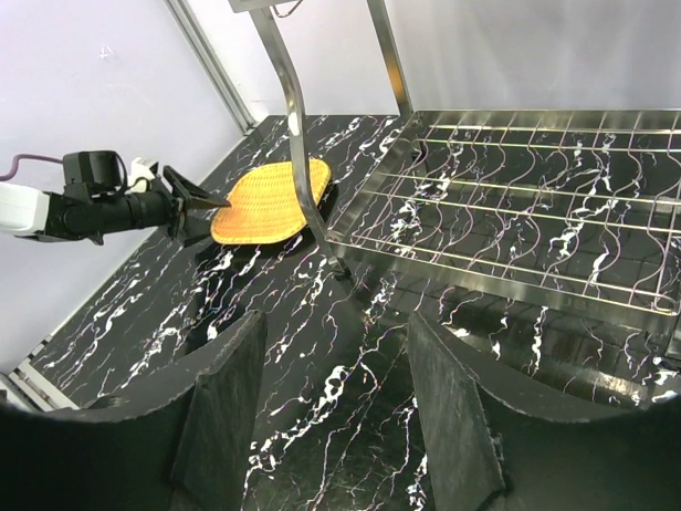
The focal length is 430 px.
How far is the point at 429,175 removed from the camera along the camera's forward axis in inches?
26.76

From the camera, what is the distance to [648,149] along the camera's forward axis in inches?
21.67

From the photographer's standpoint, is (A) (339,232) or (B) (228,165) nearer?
(A) (339,232)

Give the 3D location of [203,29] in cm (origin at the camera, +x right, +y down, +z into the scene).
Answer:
(-29.1, -48.2, 92.3)

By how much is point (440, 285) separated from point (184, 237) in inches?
16.89

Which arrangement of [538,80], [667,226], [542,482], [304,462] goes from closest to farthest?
[542,482] < [304,462] < [667,226] < [538,80]

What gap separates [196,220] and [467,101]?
506 millimetres

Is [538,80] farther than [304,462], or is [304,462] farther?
[538,80]

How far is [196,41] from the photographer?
3.041 ft

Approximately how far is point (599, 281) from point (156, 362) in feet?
1.888

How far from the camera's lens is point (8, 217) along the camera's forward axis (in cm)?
50.3

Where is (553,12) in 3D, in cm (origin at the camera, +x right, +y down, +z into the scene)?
(28.1, -32.1, 57.0)

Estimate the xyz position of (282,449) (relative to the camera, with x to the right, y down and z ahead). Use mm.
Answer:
(-62, 207, 458)

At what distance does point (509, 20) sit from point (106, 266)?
0.847m

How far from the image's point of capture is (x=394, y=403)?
0.450 meters

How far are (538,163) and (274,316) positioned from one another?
0.429 m

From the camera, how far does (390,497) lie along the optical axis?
0.390m

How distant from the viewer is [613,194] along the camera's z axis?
53.1 centimetres

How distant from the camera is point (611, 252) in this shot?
0.478 metres

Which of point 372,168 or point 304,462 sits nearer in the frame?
point 304,462

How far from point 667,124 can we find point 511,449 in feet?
2.095

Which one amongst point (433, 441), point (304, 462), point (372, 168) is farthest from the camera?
point (372, 168)

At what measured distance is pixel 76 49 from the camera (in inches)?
30.24
